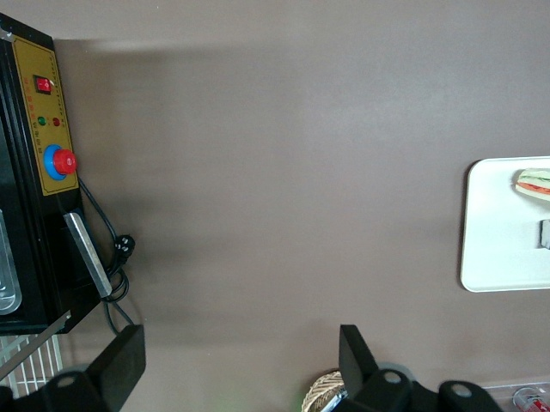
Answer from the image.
depth of pixel (235, 172)
Use a full sentence.
From the lens, pixel (235, 172) is about 59.9 cm away.
Along the viewing direction, how far away is pixel (405, 99)? Use a full sentence.
Pixel (405, 99) sits 57.9 cm from the camera.
Please verify whether the lens is less than 20 cm from pixel (80, 321). (yes/no)
no
farther from camera: pixel (71, 181) or pixel (34, 211)? Use a full sentence.
Checking pixel (71, 181) against pixel (34, 211), the farther from the camera turns out to be pixel (71, 181).
Pixel (199, 294) farther than pixel (19, 215) by? Use a full sentence.
Depth-wise, pixel (199, 294) exceeds pixel (19, 215) by 19.3 cm.
Let me check the distance from pixel (71, 181) to pixel (235, 172). Use a full sentence.
A string stretched from pixel (71, 181) to pixel (235, 172) would measure 27.3 cm.
